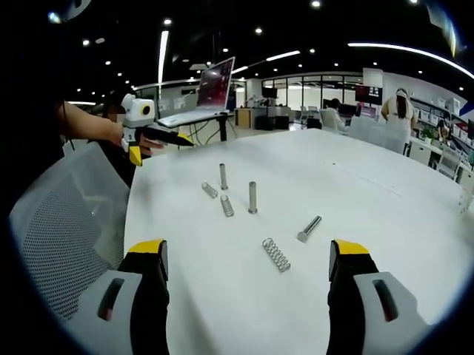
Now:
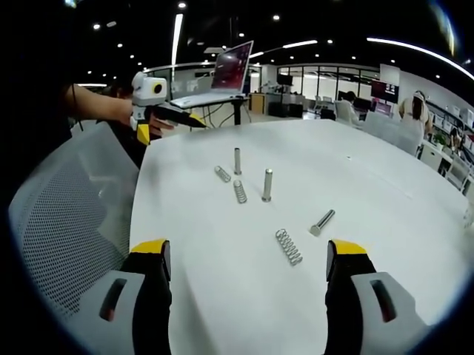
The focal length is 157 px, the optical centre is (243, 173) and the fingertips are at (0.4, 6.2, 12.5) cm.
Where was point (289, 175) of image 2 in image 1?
[274, 187]
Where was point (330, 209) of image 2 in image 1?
[317, 215]
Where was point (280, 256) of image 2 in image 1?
[268, 264]
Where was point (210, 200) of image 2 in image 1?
[199, 216]
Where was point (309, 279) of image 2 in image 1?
[300, 285]
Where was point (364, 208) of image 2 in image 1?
[351, 211]
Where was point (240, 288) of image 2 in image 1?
[232, 296]
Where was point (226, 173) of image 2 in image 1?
[213, 189]
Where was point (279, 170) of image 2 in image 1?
[264, 183]
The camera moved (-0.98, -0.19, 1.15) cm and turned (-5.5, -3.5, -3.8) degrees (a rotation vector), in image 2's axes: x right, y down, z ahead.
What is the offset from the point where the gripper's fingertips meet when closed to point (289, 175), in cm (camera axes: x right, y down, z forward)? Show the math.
Same point in image 1: (274, 187)
Lens distortion: small
Corrected for the turn = (274, 187) rotated by (5.5, 3.5, 3.8) degrees = (283, 174)
Shift in x = 283 - 289 = -6 px, too small to triangulate
Depth ≈ 33.5 cm
Right of the camera ≈ 10.0 cm
Down from the camera ≈ 0.5 cm
Offset = (right, down, depth) - fingertips = (10.0, 0.5, 33.5) - (0.4, 6.2, 12.5) = (9.6, -5.7, 21.0) cm
Would the fingertips close on that exact spot? no
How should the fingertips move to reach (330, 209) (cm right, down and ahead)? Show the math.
Same point in image 1: (317, 215)
Lens distortion: too large to triangulate
Depth ≈ 22.9 cm
Right of the camera ≈ 14.6 cm
Down from the camera ≈ 6.0 cm
Offset = (right, down, depth) - fingertips = (14.6, 6.0, 22.9) - (0.4, 6.2, 12.5) = (14.2, -0.2, 10.4) cm
Would the fingertips close on that exact spot? no
